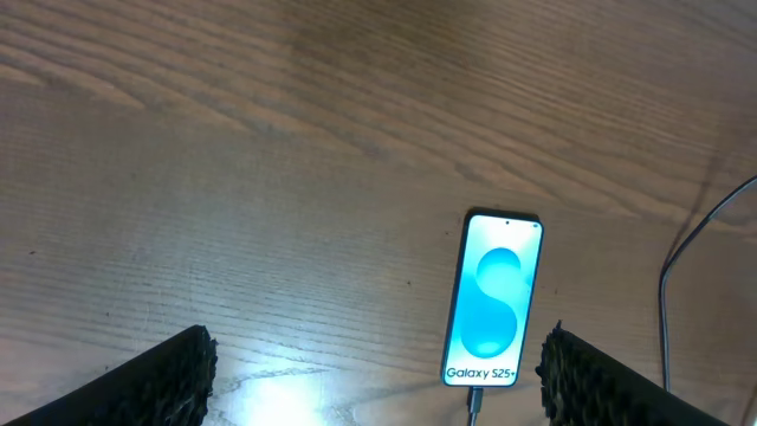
left or right from the jaws to the phone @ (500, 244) = Right
TCP to the phone along tool axis = 21.9 cm
